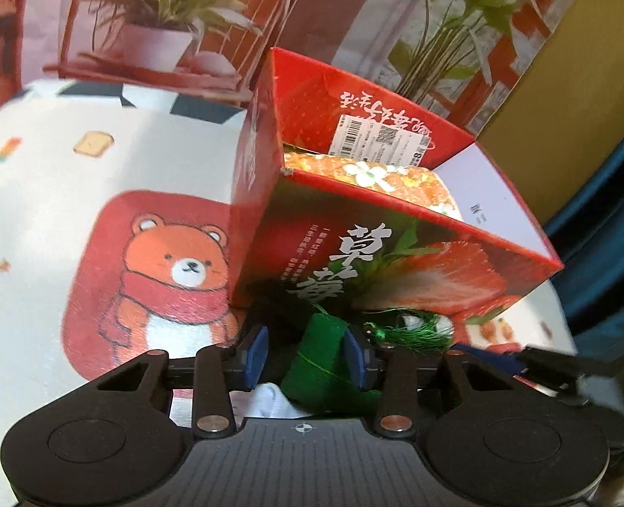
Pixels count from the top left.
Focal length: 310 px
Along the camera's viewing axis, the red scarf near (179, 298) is 8.4 in out.
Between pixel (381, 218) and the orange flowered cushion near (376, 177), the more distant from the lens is the orange flowered cushion near (376, 177).
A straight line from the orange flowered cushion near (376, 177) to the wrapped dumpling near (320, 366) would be 8.9 in long.
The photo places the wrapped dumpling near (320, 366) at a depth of 5.8 in.
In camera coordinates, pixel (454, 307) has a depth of 10.7 in.
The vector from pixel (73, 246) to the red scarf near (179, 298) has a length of 4.0 in.
